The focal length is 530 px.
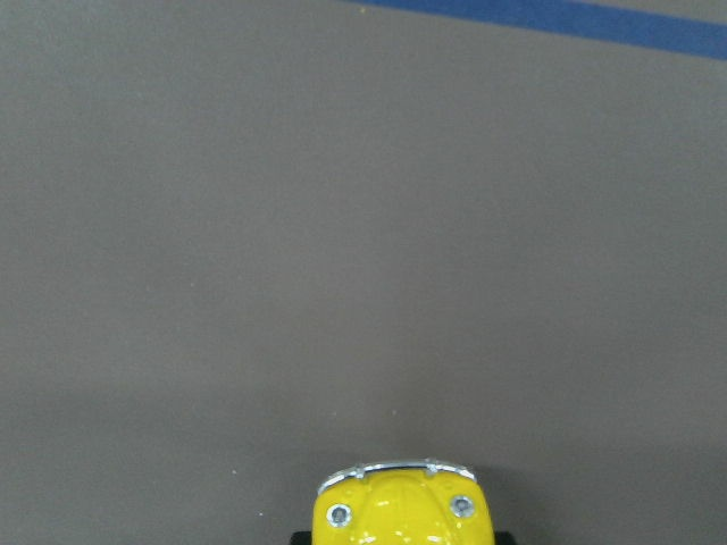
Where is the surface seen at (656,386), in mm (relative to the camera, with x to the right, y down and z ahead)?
(102, 39, 184)

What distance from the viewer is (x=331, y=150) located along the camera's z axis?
0.176 metres

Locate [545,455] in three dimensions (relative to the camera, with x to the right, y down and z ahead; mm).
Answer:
(64, 64, 186)

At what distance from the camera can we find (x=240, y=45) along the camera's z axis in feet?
0.565

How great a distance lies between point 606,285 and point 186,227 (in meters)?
0.144

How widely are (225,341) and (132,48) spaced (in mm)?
102

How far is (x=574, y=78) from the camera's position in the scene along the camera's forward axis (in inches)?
6.84

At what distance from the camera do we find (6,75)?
17.3cm

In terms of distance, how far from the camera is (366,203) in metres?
0.177

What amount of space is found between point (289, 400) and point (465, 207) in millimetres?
90

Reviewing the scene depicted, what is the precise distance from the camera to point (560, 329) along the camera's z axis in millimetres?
182

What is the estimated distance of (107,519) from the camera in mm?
188

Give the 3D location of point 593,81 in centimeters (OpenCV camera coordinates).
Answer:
(7.6, -6.4, 17.4)

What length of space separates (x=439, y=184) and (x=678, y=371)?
10.6cm

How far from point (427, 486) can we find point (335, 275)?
7.3cm

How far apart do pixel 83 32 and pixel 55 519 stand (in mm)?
169

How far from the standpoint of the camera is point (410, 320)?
0.181m

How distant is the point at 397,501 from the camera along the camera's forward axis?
0.145 m
